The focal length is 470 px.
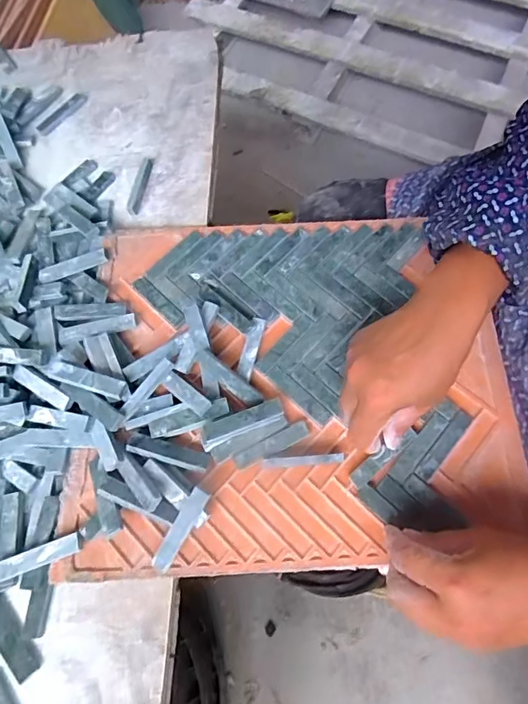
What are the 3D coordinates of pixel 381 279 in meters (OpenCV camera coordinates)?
(0.108, -0.068, 0.422)

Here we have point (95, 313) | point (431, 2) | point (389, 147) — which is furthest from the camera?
point (431, 2)

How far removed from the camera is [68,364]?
1.299 feet

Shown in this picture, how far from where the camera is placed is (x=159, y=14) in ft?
4.617

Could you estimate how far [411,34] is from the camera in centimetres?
103.7

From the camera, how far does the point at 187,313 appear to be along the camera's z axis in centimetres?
40.3

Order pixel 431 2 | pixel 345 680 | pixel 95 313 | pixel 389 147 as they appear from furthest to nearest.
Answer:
1. pixel 431 2
2. pixel 389 147
3. pixel 345 680
4. pixel 95 313

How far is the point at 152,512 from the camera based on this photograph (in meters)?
0.368

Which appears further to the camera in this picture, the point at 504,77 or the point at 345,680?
the point at 504,77

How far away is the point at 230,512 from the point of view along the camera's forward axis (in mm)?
383

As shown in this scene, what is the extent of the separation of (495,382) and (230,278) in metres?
0.248

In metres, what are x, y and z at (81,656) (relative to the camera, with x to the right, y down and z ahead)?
(-0.126, 0.212, 0.372)

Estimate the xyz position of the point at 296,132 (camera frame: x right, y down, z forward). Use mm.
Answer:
(74, -496, 1019)

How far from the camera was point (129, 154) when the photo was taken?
0.503 m

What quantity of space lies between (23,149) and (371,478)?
0.487 metres

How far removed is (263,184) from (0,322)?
727 millimetres

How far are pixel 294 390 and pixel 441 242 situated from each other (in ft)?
0.547

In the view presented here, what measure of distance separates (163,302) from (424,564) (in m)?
0.289

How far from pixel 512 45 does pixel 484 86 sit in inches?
5.20

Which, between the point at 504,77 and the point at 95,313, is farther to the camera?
the point at 504,77

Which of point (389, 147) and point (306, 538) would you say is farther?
point (389, 147)

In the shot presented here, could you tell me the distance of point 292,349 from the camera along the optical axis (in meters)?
0.411

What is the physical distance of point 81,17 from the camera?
95.1 cm
